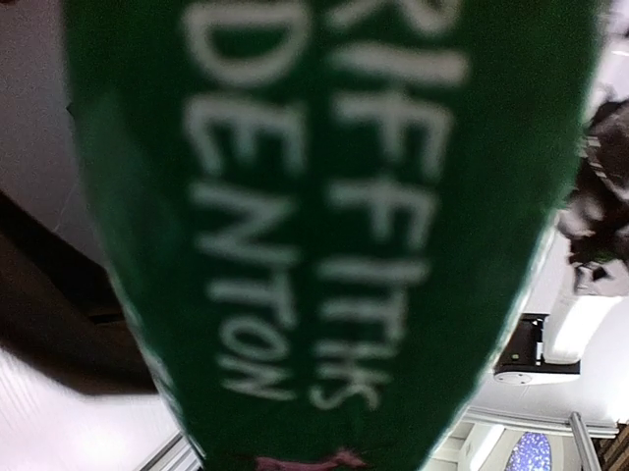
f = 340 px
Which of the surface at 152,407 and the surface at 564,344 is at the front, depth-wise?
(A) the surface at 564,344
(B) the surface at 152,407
B
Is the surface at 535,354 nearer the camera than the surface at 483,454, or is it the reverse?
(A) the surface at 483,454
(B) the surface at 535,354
B
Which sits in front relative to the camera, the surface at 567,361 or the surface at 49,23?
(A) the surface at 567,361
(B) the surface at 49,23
B
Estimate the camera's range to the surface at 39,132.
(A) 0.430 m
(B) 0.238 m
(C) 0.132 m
C
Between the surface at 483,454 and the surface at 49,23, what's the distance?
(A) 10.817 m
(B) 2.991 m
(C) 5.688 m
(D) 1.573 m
C
